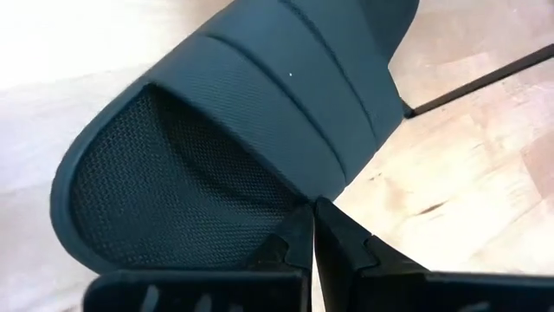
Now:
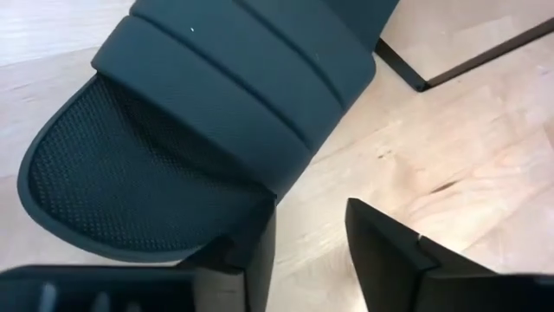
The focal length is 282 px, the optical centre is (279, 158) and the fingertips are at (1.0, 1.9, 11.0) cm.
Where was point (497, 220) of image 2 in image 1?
[482, 241]
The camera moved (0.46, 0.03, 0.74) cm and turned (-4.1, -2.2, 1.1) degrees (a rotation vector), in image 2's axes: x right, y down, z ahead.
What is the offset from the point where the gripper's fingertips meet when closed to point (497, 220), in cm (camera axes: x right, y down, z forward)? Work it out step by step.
In image 1: (482, 241)
Lens distortion: small
Corrected for the turn = (482, 241) rotated by (4.1, 2.2, -1.1) degrees = (496, 218)
Parallax in y = 218 − 220 = -2 px, too small to triangulate
Depth ≈ 21.5 cm
Right of the camera ≈ 16.9 cm
Down from the camera ≈ 4.8 cm
From the fingertips = (right, down, depth) − fingertips = (16.9, 4.8, 21.5) − (1.0, 1.9, 11.0) = (15.9, 2.9, 10.5) cm
Between the fingers? no
